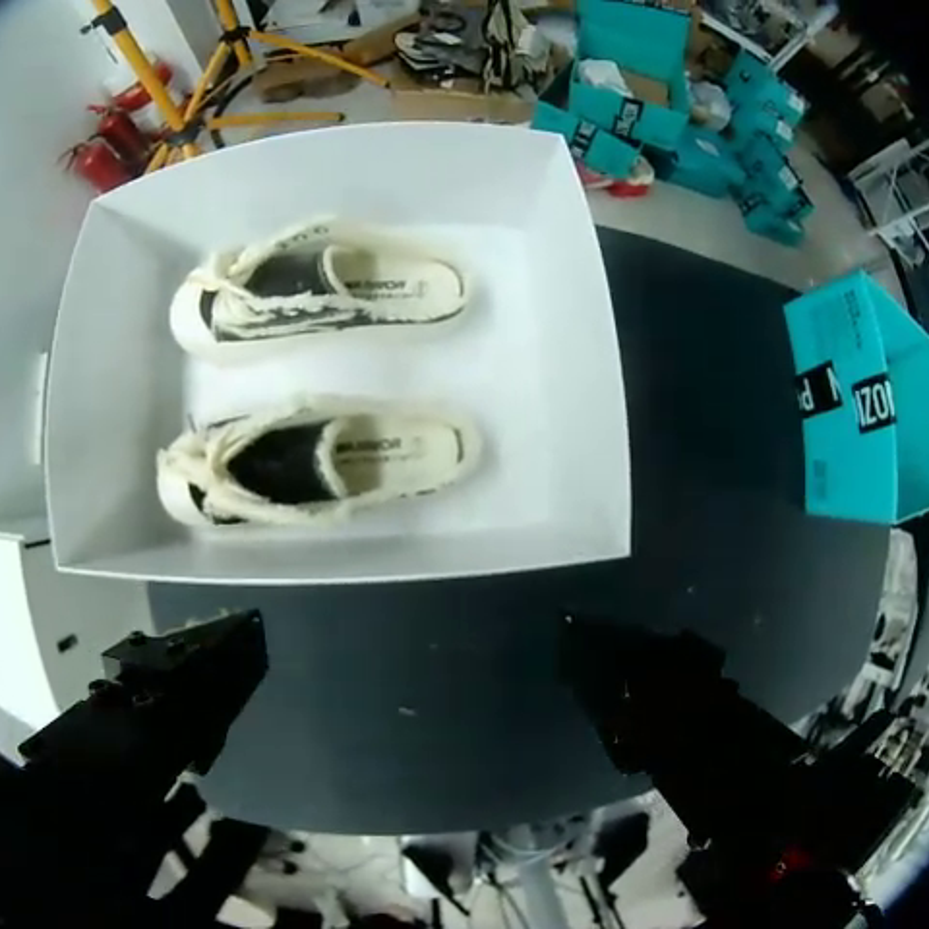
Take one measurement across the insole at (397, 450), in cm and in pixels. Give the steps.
Actual span: about 5.7 cm
Edge pixels: (397, 417), (397, 492)
Apparent span = 492 - 417 = 75 px
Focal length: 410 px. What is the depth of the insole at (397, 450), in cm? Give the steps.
Depth = focal length * actual span / apparent span = 410 * 5.7 / 75 = 31.2 cm
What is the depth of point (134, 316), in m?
0.279
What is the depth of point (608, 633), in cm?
8.5
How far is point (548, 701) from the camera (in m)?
0.345
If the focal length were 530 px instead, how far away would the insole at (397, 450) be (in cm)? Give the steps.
Depth = focal length * actual span / apparent span = 530 * 5.7 / 75 = 40.3 cm
